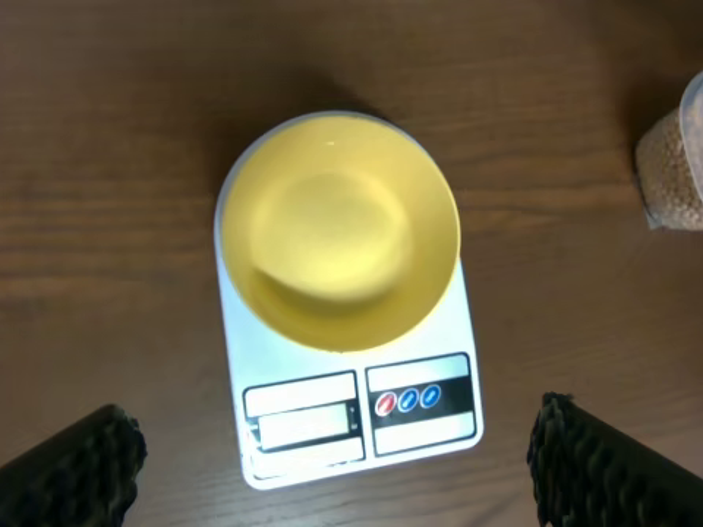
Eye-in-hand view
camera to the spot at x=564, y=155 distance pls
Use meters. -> I'd say 0.36 m.
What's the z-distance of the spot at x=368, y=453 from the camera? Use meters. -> Somewhere near 0.29 m.
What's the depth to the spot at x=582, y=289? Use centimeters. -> It's roughly 35 cm from the lens.
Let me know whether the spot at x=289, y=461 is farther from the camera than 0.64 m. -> No
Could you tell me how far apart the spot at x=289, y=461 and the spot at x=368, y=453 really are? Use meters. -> roughly 0.05 m
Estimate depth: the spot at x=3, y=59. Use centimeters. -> About 29 cm.
